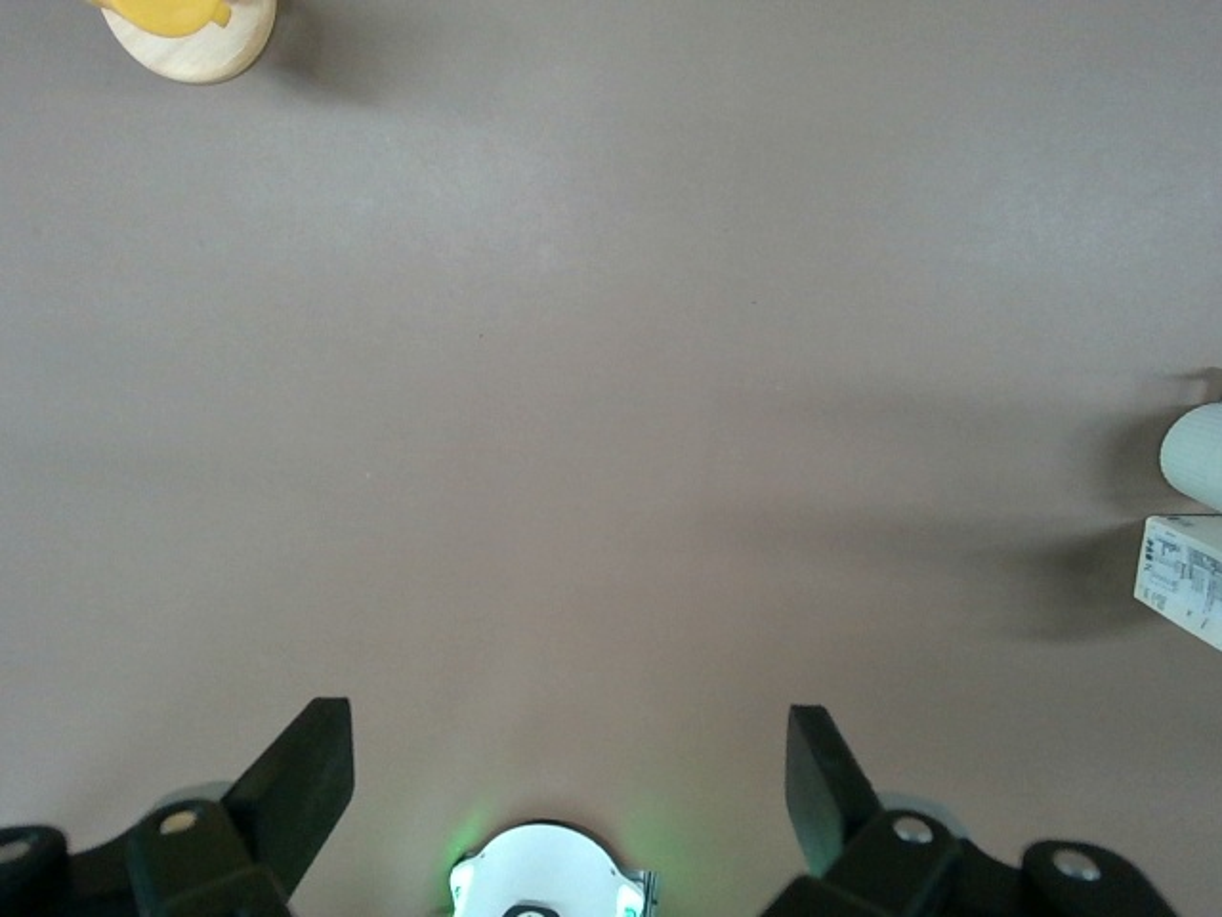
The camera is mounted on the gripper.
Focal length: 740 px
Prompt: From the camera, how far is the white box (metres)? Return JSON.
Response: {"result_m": 0.550}

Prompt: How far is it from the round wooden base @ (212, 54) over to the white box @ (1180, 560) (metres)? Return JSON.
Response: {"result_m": 0.805}

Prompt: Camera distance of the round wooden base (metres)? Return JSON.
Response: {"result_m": 0.529}

